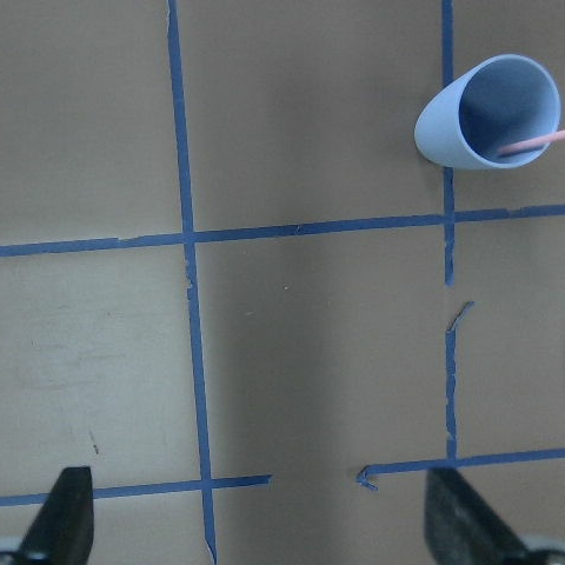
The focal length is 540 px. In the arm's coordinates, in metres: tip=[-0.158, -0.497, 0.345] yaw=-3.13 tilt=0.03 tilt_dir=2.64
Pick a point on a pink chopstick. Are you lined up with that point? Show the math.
Pink chopstick: pixel (500, 152)
Going straight down, the gripper lands at: (216, 300)
Gap right in the image ~ 0.227 m
Gap up in the image ~ 0.125 m
Image right, in the arm's axes = (cos(yaw), sin(yaw)) = (cos(-3.13), sin(-3.13)) = (-1.000, -0.012)
Image up, in the arm's axes = (-sin(yaw), cos(yaw)) = (0.012, -1.000)
Move = gap right * image right + gap up * image up = 0.227 * (-1.000, -0.012) + 0.125 * (0.012, -1.000) = (-0.226, -0.128) m
New position = tip + move = (-0.158, -0.497) + (-0.226, -0.128) = (-0.384, -0.625) m
Length of the move = sqrt((-0.226)**2 + (-0.128)**2) = 0.260 m
Lined up (within 0.02 m)? 0.260 >= 0.02, so no
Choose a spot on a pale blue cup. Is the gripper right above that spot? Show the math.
Pale blue cup: pixel (504, 102)
Going straight down, the gripper lands at: (216, 300)
Gap right in the image ~ 0.235 m
Gap up in the image ~ 0.166 m
Image right, in the arm's axes = (cos(yaw), sin(yaw)) = (cos(-3.13), sin(-3.13)) = (-1.000, -0.012)
Image up, in the arm's axes = (-sin(yaw), cos(yaw)) = (0.012, -1.000)
Move = gap right * image right + gap up * image up = 0.235 * (-1.000, -0.012) + 0.166 * (0.012, -1.000) = (-0.233, -0.169) m
New position = tip + move = (-0.158, -0.497) + (-0.233, -0.169) = (-0.391, -0.666) m
Length of the move = sqrt((-0.233)**2 + (-0.169)**2) = 0.288 m
Lined up (within 0.02 m)? 0.288 >= 0.02, so no
